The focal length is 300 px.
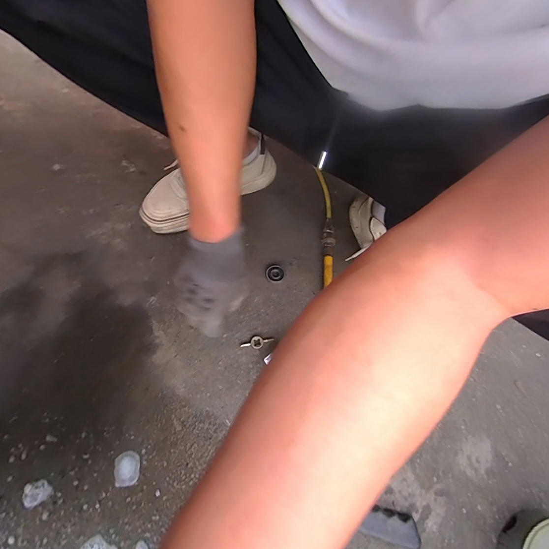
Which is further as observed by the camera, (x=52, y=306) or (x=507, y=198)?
(x=52, y=306)

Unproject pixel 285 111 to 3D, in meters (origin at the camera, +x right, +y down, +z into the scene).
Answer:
(0.013, -0.185, 0.337)

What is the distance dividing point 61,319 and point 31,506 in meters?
0.236

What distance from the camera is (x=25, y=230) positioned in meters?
0.523

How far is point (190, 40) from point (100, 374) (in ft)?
1.390

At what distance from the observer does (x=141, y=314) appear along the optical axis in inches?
18.35

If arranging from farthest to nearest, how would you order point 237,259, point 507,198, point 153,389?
point 153,389 > point 237,259 > point 507,198

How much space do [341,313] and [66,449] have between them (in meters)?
0.439

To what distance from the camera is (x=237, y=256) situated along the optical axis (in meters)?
0.333

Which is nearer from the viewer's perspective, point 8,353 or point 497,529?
point 497,529

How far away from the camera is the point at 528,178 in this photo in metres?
0.144

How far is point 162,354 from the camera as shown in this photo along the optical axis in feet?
1.452

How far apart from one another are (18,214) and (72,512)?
48.4 cm

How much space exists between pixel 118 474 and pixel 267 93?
0.498m

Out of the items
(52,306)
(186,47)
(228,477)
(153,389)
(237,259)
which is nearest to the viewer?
(228,477)

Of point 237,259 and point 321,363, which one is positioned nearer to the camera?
point 321,363

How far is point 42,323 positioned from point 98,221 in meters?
0.191

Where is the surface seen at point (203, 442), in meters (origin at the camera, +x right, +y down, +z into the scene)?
(-0.094, 0.223, 0.395)

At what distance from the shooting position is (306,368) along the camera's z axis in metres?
0.143

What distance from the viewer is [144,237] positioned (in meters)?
0.521

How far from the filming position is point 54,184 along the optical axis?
0.570 metres

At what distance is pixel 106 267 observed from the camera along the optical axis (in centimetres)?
49.6

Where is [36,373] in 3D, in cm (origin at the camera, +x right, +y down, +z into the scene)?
(-34.0, 14.1, 42.5)
